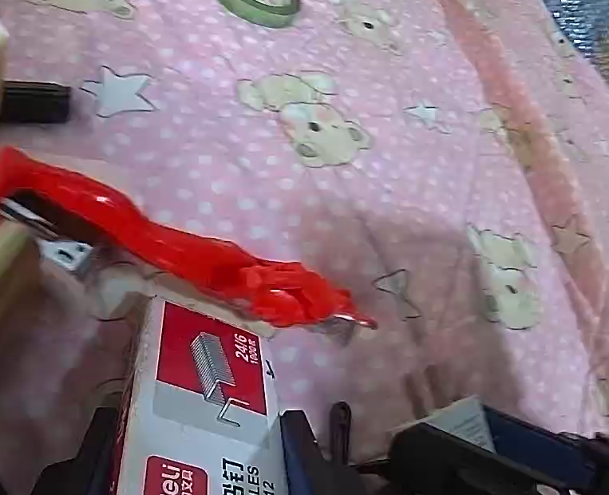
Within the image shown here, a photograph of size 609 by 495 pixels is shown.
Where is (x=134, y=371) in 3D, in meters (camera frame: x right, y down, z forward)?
(-0.038, 0.028, 0.102)

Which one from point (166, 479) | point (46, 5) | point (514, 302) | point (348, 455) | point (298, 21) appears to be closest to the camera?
point (166, 479)

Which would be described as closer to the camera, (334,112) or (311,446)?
(311,446)

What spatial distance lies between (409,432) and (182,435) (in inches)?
2.69

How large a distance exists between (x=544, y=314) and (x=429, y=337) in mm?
95

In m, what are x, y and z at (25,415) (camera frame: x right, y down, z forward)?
(-0.069, 0.042, 0.102)

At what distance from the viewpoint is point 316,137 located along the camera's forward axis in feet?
0.681

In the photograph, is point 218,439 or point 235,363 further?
point 235,363

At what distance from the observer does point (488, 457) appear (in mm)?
116

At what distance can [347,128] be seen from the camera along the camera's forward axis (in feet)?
0.729

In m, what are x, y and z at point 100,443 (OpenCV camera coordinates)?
(-0.041, 0.040, 0.088)

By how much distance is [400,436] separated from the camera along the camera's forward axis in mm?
132

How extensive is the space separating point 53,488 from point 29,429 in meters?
0.036

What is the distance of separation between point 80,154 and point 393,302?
0.402 ft

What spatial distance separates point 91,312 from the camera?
12.5 centimetres

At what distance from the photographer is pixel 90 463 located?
0.266 ft

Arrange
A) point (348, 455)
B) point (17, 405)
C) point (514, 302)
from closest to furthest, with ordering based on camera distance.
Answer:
point (17, 405) → point (348, 455) → point (514, 302)

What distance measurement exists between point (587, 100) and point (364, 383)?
0.500 meters

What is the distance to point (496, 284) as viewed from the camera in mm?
223

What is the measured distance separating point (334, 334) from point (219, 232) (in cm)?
5.0

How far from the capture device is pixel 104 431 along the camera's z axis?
9.2 cm

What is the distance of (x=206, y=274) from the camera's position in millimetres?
121

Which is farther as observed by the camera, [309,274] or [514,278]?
[514,278]
